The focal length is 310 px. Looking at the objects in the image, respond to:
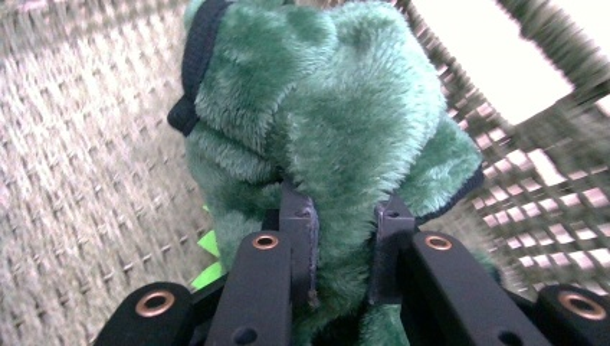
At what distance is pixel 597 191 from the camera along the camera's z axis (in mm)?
128

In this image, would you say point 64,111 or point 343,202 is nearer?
point 343,202

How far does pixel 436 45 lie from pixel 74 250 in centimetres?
22.5

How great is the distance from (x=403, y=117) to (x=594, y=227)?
12.2 centimetres

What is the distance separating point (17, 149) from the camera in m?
0.18

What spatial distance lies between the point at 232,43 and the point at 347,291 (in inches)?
3.17

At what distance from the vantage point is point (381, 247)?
0.08 meters

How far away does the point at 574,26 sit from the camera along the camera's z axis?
0.11 m

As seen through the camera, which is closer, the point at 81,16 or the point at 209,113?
the point at 209,113

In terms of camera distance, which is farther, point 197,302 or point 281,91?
point 281,91

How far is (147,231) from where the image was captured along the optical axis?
17.7 cm

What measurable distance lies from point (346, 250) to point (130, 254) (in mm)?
141

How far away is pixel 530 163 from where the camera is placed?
0.484 feet

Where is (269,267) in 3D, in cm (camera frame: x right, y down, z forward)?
(-0.7, 1.9, 6.4)

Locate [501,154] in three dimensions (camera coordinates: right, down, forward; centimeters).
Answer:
(10.1, -0.9, 15.9)

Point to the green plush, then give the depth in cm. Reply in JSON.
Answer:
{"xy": [324, 121], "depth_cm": 9.1}

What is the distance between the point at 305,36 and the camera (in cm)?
9.4

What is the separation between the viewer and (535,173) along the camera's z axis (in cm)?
14.8
